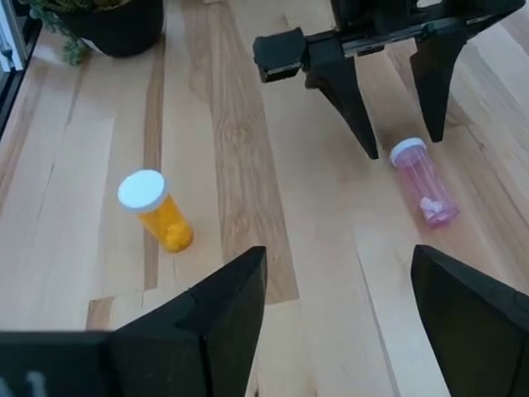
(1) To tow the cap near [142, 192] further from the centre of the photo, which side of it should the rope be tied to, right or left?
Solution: Left.
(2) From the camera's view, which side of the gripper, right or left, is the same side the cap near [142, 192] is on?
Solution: Left.
